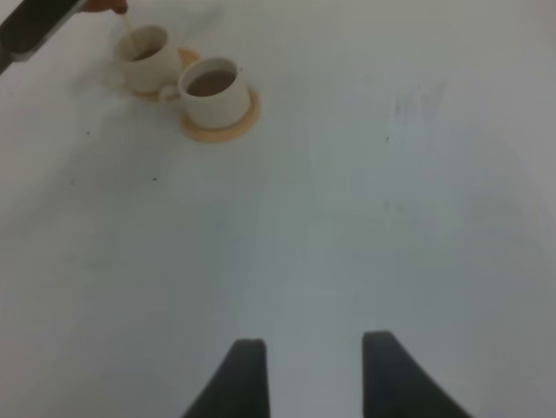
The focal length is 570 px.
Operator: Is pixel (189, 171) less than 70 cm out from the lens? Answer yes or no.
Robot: Yes
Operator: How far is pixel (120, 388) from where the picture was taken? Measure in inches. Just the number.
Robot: 13.4
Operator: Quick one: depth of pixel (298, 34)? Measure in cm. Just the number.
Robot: 53.3
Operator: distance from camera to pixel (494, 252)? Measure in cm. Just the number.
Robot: 35.1
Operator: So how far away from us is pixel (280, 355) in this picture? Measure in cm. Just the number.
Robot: 33.3
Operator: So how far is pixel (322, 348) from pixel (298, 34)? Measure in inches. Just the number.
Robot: 12.3
